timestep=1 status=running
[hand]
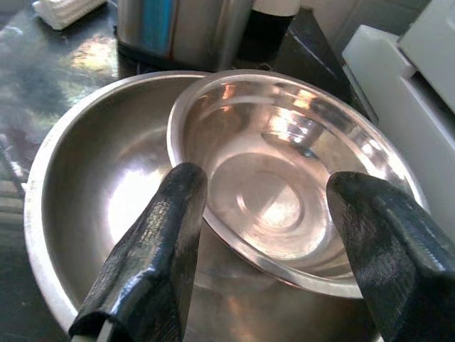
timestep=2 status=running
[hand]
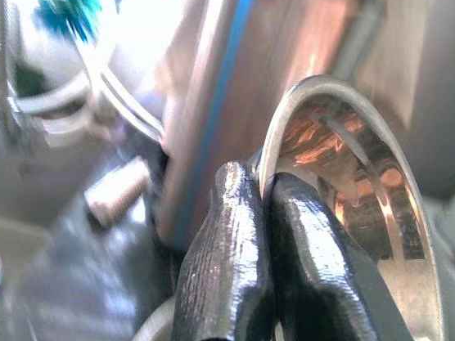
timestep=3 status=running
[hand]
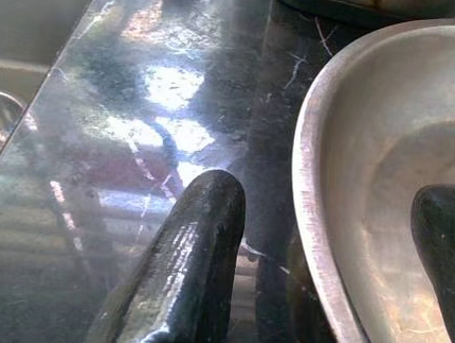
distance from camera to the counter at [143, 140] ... 15.4 cm
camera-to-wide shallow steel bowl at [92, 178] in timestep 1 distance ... 15.3 cm
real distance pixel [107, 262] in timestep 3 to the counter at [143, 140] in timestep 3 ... 4.8 cm
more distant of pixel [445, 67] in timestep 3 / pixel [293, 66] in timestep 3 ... pixel [293, 66] in timestep 3
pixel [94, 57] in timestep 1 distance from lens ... 24.2 cm
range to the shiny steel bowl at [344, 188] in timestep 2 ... 17.0 cm
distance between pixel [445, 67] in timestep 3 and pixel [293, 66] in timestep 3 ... 6.4 cm
